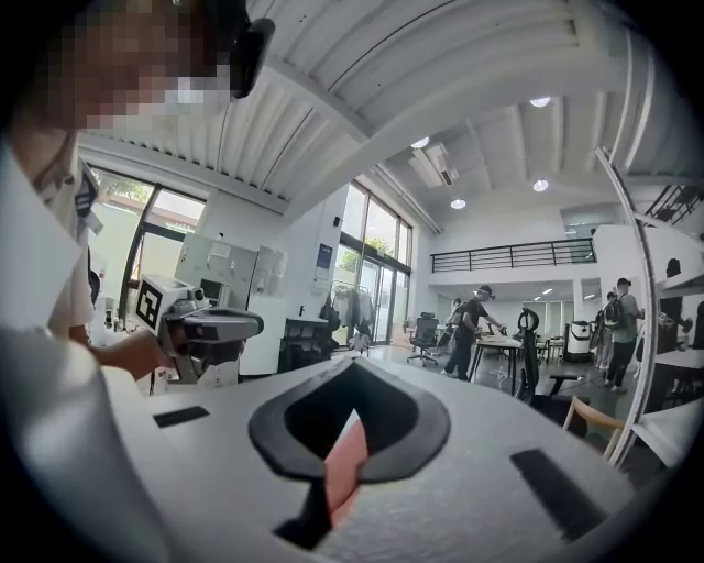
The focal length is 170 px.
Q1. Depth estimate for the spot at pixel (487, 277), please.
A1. Around 16.8 ft.

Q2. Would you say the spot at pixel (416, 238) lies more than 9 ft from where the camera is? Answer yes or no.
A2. Yes.

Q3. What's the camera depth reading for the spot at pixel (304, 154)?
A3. Around 5.3 ft.

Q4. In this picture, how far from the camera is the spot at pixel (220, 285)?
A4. Around 5.5 ft.

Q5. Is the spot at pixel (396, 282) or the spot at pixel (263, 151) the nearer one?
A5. The spot at pixel (263, 151).

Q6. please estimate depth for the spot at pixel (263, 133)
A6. Around 4.2 ft.

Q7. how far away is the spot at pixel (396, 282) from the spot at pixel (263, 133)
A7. Around 16.9 ft.

